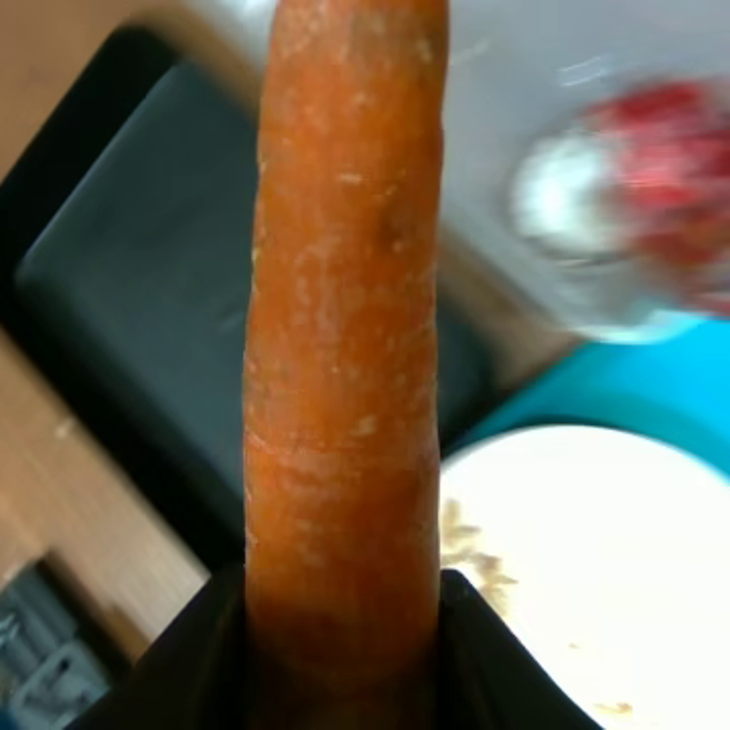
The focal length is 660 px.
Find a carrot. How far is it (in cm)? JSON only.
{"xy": [343, 447], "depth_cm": 7.4}
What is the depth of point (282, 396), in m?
0.076
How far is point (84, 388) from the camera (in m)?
0.398
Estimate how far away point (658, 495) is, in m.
0.300
